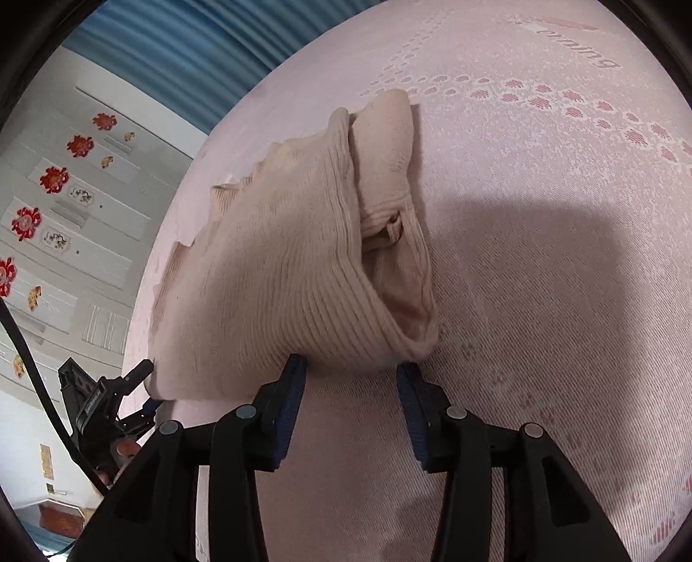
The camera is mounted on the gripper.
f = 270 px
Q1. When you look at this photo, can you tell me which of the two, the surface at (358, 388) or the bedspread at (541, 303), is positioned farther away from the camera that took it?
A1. It's the surface at (358, 388).

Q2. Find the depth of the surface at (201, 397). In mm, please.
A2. The depth is 194 mm.

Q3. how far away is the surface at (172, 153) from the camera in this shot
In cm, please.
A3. 190.0 cm, roughly.

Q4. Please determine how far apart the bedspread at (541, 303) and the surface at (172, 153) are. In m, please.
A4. Around 2.895 m, point to point.

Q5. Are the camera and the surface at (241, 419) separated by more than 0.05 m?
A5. Yes

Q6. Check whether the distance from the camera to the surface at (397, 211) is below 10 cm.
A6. No

